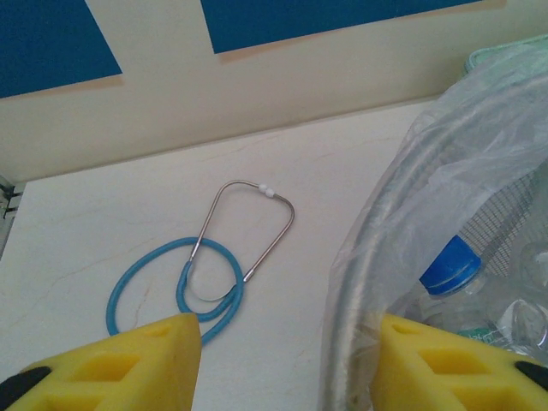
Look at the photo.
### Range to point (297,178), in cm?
The camera is 47.1 cm from point (297,178).

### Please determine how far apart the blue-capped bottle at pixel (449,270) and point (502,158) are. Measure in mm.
I get 64 mm.

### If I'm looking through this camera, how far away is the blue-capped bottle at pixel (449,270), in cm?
It's about 16.5 cm away.

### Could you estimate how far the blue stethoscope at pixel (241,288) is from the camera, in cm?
The blue stethoscope at pixel (241,288) sits about 37.7 cm away.

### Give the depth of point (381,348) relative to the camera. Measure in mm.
77 mm, roughly.

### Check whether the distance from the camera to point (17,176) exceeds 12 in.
yes

